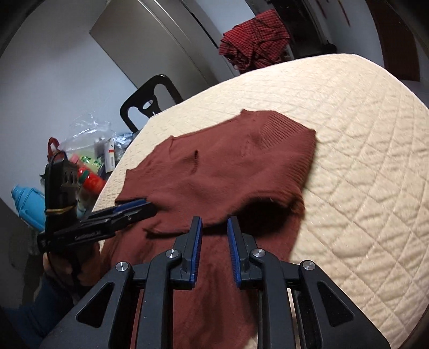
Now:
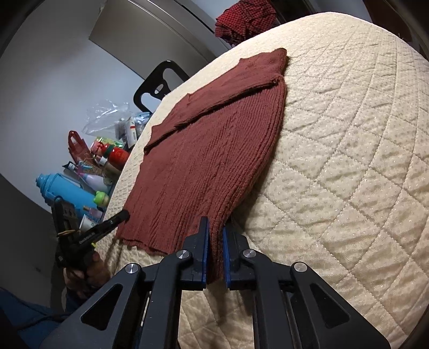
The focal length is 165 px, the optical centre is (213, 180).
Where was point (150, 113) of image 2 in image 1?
[134, 133]
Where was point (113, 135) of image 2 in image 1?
[92, 154]
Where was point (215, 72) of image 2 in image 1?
[207, 111]
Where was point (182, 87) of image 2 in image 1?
[170, 115]
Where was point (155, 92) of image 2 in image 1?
[144, 107]
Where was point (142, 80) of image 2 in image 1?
[134, 89]
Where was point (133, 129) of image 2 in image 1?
[112, 154]
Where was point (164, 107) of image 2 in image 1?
[147, 135]
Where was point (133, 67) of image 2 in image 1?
[127, 73]
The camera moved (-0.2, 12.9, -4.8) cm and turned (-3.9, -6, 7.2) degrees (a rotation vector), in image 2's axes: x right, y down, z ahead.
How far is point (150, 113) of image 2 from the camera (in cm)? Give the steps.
Match in image 1: (134, 133)
Lens distortion: too large to triangulate
Estimated depth ≈ 84.5 cm
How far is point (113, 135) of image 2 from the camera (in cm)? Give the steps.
Match in image 1: (92, 154)
Lens distortion: too large to triangulate
Estimated depth ≈ 71.1 cm
